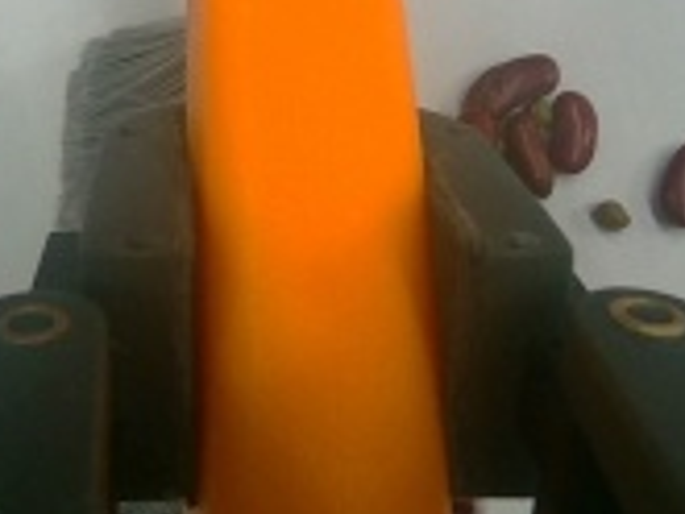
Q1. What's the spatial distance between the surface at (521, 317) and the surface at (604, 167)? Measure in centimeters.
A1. 9 centimeters

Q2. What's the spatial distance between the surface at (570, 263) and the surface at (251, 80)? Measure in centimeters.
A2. 3 centimeters

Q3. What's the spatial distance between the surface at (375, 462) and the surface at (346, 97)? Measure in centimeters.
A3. 3 centimeters

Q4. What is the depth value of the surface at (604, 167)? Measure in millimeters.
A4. 165 millimeters

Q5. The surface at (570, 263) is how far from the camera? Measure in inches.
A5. 3 inches

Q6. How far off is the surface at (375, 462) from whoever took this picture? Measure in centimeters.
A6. 8 centimeters

